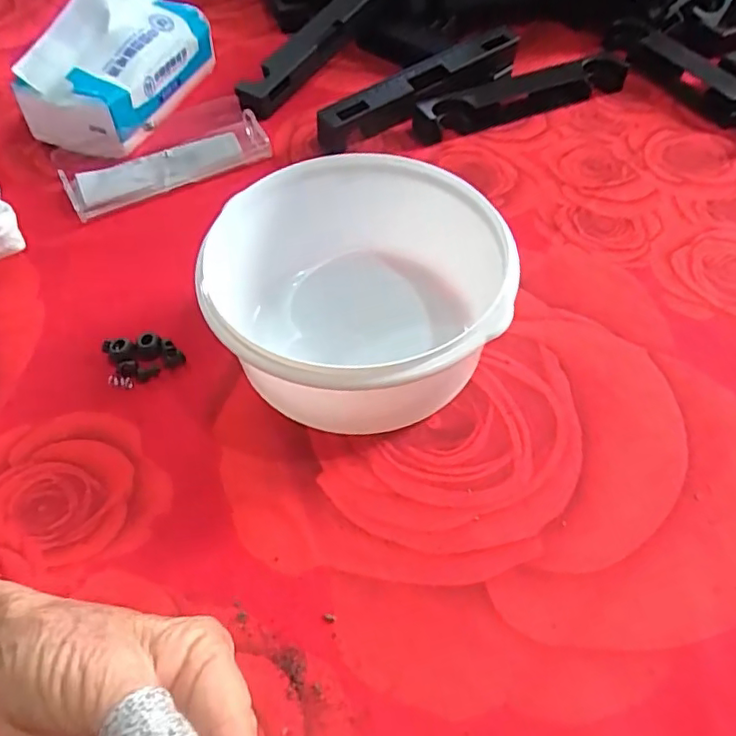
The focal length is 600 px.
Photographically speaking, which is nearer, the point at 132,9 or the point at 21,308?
the point at 21,308

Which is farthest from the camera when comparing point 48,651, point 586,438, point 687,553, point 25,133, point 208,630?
point 25,133

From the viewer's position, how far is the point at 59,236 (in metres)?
0.431

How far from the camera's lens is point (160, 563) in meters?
0.299

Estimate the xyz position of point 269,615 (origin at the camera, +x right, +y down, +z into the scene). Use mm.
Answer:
(-46, 115, 281)

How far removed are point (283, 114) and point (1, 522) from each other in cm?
37.5

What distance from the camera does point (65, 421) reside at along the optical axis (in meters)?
0.341

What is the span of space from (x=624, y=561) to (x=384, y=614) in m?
0.118

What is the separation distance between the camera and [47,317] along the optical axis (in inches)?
15.19

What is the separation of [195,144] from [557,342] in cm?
32.0

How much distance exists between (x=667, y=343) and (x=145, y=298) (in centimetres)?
32.9

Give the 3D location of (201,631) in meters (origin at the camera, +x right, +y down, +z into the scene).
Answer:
(-0.063, 0.100, 0.228)

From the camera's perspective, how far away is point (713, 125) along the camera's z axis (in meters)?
0.488

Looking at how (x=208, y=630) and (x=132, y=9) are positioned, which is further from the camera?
(x=132, y=9)

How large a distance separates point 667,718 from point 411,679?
4.15 inches

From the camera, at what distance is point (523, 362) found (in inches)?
14.15

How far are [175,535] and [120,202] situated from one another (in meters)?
0.263

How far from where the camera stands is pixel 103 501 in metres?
0.317

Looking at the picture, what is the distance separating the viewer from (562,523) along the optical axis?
0.304m

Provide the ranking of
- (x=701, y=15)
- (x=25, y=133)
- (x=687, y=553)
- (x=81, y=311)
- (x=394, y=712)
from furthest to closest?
(x=701, y=15) → (x=25, y=133) → (x=81, y=311) → (x=687, y=553) → (x=394, y=712)

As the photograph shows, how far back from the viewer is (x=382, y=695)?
262 millimetres

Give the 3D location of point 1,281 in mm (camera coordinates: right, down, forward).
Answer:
(-253, -60, 413)

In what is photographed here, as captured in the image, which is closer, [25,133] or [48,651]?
[48,651]
